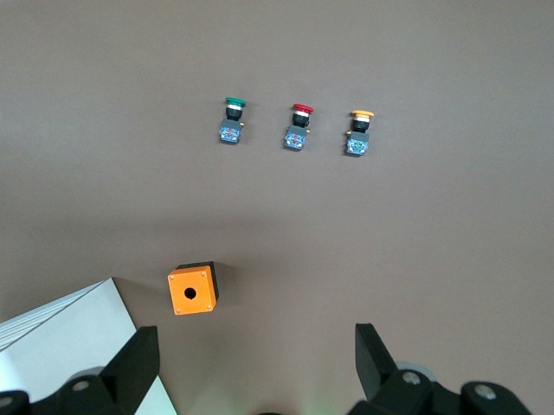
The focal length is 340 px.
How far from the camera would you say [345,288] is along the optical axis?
0.67 m

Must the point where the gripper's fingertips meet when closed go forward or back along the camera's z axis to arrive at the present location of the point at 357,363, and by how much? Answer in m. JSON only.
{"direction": "back", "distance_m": 0.019}

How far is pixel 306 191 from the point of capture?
642 mm

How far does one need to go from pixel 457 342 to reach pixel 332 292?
0.28m

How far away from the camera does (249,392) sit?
27.79 inches

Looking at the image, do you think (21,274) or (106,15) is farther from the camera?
(21,274)

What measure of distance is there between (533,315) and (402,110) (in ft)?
1.60

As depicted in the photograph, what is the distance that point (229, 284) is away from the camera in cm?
67.2

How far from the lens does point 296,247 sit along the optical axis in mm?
658

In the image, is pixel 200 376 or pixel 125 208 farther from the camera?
pixel 200 376

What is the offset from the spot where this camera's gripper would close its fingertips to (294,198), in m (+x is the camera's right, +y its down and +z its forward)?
(0.041, -0.080, 0.481)

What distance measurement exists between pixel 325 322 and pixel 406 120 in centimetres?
42.3

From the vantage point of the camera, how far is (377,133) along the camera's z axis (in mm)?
624

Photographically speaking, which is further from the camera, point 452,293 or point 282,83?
point 452,293

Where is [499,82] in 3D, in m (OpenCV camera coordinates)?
(0.402, -0.230, 0.603)

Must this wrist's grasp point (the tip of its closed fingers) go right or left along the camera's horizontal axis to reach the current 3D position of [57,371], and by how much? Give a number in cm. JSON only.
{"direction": "left", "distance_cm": 29.7}

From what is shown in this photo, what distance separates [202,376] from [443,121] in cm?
70.3

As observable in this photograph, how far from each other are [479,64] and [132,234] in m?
0.73

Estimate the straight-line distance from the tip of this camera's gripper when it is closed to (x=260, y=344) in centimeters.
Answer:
57.1

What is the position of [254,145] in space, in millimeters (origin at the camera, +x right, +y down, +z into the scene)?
(-46, -119, 633)

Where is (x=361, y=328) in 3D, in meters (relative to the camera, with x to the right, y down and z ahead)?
(0.037, 0.053, 0.149)

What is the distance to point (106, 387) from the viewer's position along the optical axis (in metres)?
0.11

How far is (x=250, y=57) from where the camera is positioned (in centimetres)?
61.1

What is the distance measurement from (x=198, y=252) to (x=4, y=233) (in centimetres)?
39.7

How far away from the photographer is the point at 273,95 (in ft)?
2.03
